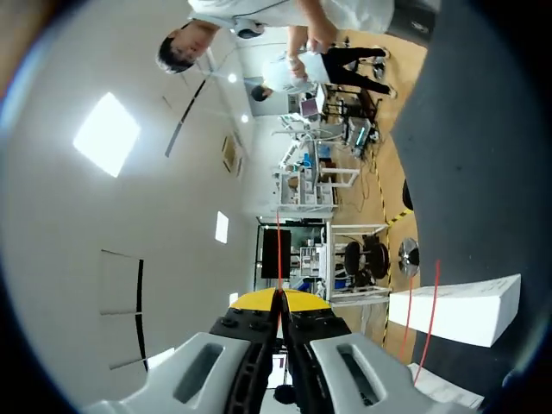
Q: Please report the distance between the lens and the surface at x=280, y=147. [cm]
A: 527.5 cm
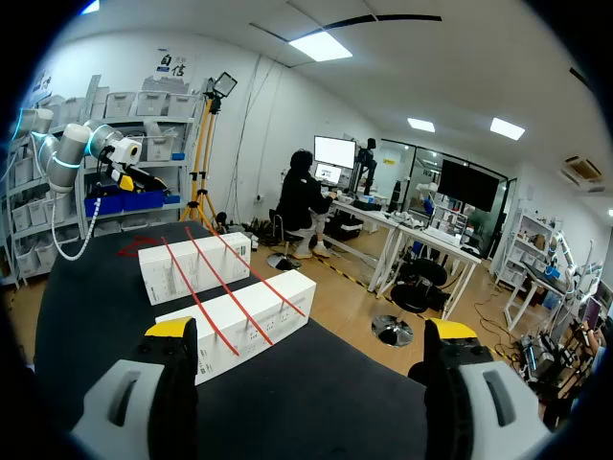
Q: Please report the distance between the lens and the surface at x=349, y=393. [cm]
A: 25.7 cm
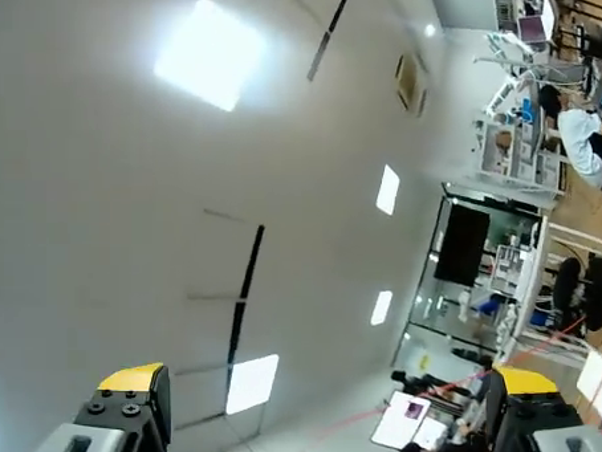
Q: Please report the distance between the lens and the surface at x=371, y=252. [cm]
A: 379.3 cm
